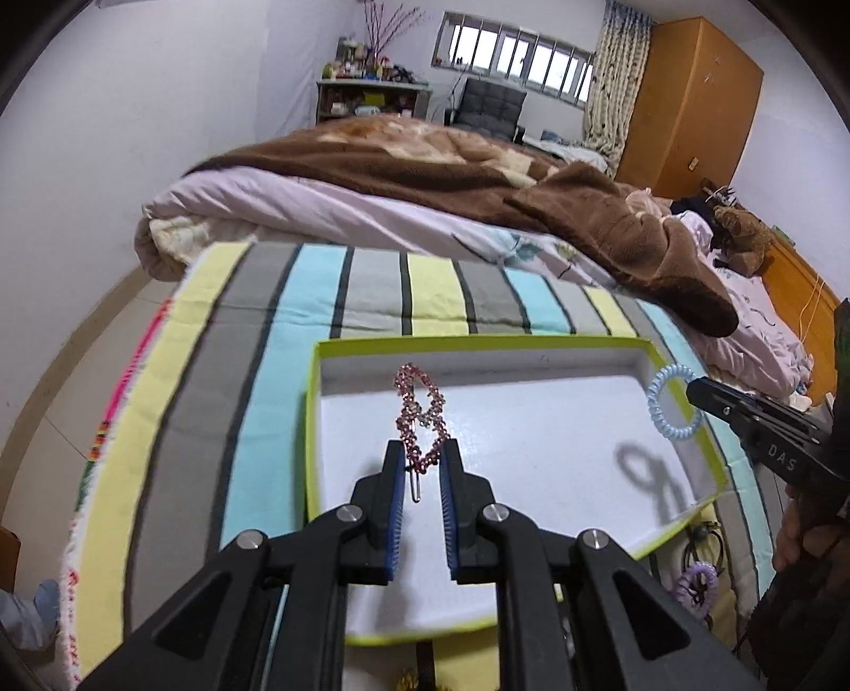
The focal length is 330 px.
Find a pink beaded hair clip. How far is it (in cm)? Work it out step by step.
Location: (417, 413)
Opposite edges: (400, 435), (447, 427)
Span in pixels = √((447 - 400)² + (435 - 427)²) = 48 px
Physical span ≈ 2.1 cm
Distance from the camera = focal length · physical span / span in pixels = 330 · 2.1 / 48 = 14.4 cm
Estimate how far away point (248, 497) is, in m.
0.14
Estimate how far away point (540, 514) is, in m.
0.16
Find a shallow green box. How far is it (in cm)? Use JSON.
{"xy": [313, 403], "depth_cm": 15.7}
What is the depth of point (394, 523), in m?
0.07
